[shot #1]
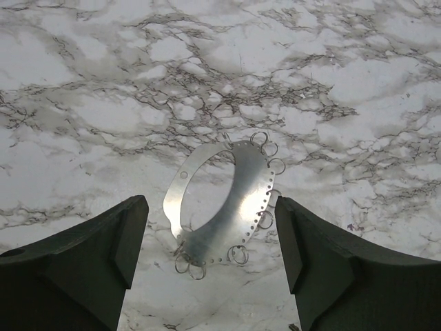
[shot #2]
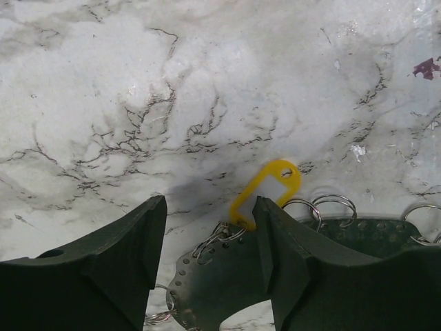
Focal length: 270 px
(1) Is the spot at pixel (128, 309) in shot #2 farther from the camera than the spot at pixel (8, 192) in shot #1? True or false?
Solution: false
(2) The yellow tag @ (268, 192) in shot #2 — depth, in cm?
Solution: about 15.1 cm
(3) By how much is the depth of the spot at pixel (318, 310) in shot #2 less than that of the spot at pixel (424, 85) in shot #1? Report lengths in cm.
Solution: 37.9 cm
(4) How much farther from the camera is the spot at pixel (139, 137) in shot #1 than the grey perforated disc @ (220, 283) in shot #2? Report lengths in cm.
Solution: 16.5 cm
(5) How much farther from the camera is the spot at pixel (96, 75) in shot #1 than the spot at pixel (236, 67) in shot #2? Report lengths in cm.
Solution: 21.5 cm
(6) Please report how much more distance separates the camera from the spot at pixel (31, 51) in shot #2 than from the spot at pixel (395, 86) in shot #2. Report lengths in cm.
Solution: about 2.3 cm
